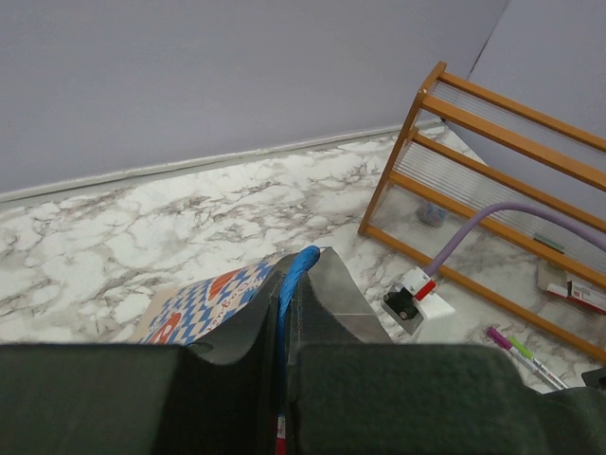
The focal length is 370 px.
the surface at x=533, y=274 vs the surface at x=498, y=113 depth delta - 20.3 centimeters
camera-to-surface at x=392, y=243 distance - 67.0 centimeters
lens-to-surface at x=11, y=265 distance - 55.1 centimeters
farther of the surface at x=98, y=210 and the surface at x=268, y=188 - The surface at x=268, y=188
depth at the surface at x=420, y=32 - 76.6 centimeters
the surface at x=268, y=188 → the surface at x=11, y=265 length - 43.5 centimeters
